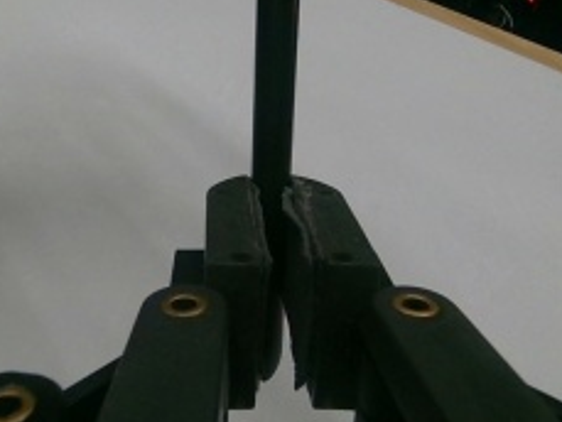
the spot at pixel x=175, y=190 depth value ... 23.4 cm
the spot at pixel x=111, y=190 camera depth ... 22.7 cm
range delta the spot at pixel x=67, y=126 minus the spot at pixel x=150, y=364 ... 20.1 cm
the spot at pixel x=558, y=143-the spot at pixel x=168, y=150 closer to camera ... the spot at pixel x=168, y=150
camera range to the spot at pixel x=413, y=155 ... 28.6 cm
